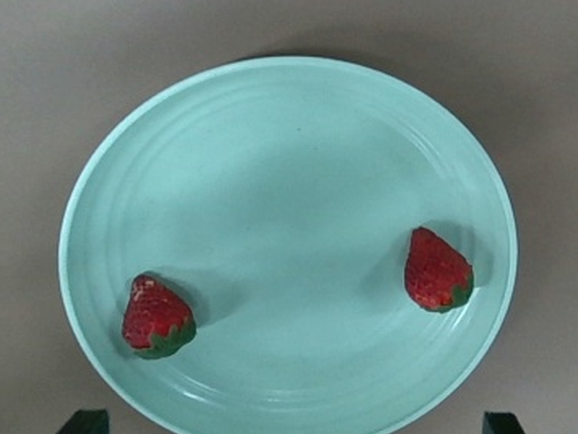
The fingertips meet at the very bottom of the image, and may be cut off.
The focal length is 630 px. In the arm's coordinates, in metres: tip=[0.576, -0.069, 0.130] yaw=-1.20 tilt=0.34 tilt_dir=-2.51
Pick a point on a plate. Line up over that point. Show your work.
Plate: pixel (286, 182)
Where the gripper would land: (287, 208)
Error right in the image ~ 0.001 m
Error up in the image ~ 0.013 m
Image right, in the arm's axes = (cos(yaw), sin(yaw)) = (cos(-1.20), sin(-1.20)) = (0.362, -0.932)
Image up, in the arm's axes = (-sin(yaw), cos(yaw)) = (0.932, 0.362)
Move = error right * image right + error up * image up = 0.001 * (0.362, -0.932) + 0.013 * (0.932, 0.362) = (0.012, 0.004) m
New position = tip + move = (0.576, -0.069) + (0.012, 0.004) = (0.588, -0.065) m
Distance to move = sqrt(0.012**2 + 0.004**2) = 0.013 m
Lined up before moving (within 0.02 m)? 0.013 < 0.02, so yes
